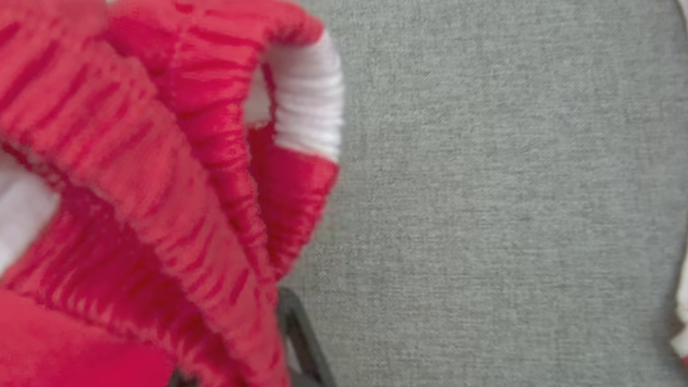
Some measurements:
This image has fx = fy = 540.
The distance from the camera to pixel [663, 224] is 0.156 metres.
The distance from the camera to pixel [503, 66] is 0.174 metres.
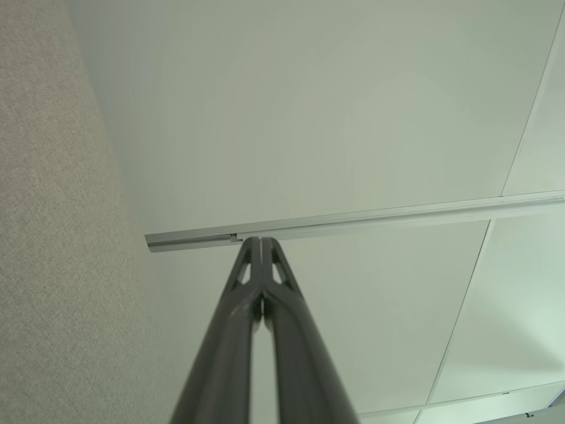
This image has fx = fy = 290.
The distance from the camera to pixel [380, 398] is 1.118 metres.
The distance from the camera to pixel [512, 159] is 0.744 metres.
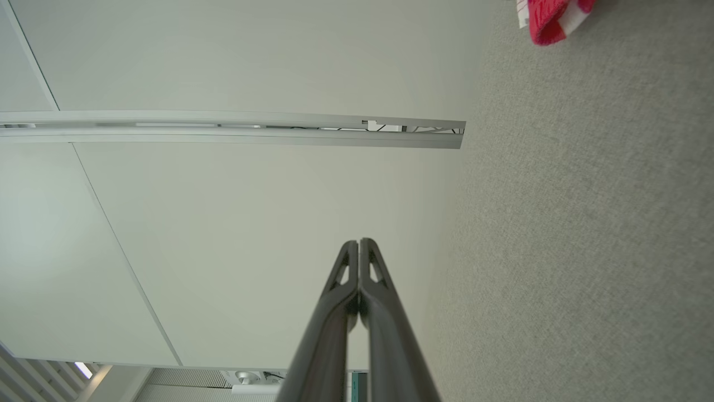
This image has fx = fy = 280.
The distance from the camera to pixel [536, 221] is 0.197 metres.
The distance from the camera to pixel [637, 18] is 0.127 metres.
